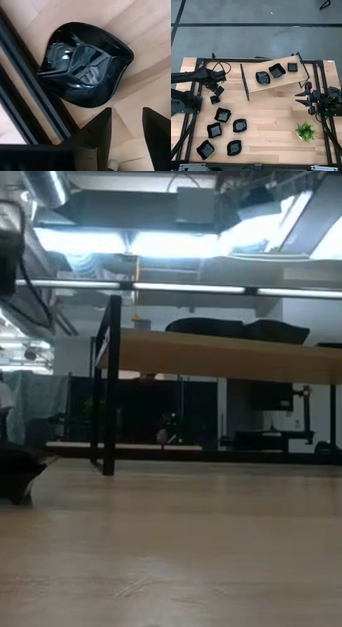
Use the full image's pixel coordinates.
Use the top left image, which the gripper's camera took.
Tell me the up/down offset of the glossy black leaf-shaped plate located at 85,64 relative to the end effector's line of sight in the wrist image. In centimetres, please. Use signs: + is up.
2.5
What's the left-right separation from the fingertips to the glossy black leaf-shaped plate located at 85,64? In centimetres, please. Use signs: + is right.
-3.2
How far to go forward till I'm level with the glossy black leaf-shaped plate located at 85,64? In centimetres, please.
5.1
